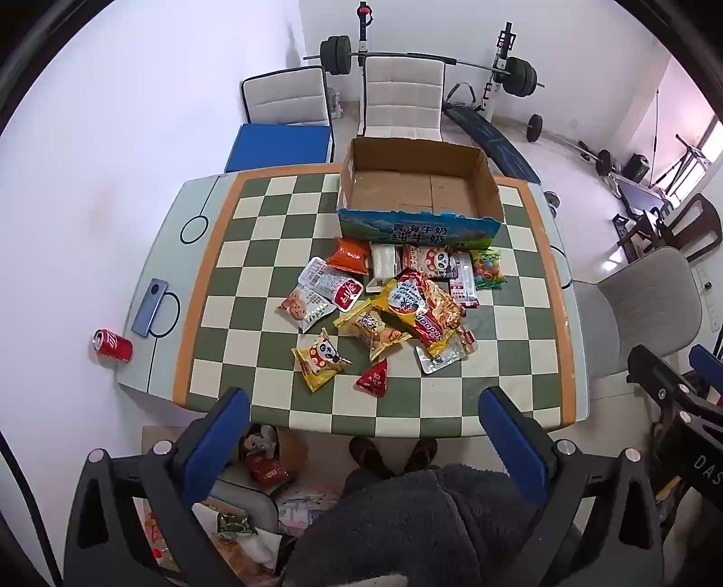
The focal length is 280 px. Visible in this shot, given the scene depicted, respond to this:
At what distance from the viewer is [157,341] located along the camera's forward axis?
33.9 centimetres

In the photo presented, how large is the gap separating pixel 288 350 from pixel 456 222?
0.256 metres

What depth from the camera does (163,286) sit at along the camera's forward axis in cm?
37.3

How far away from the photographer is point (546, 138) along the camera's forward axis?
1.874 m

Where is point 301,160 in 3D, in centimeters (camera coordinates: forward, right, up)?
(100.6, -24.8, 60.4)

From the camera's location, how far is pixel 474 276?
1.148 feet

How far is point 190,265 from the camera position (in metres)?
0.390

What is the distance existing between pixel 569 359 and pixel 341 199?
382mm

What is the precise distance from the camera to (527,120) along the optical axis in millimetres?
1771

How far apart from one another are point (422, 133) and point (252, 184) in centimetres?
110.5

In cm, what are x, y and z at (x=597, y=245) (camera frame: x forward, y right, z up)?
(140.2, 165.5, 44.1)

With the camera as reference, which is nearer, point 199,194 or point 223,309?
point 223,309

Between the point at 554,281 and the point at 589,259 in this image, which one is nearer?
the point at 554,281

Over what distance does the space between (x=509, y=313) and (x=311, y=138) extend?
1102 mm

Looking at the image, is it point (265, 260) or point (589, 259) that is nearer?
point (265, 260)

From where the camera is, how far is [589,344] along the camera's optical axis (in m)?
0.709

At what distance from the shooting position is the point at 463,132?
1821 mm

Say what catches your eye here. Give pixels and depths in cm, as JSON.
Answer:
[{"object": "empty box", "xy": [416, 190], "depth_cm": 41.5}, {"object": "snacks", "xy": [393, 307], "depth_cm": 31.2}]
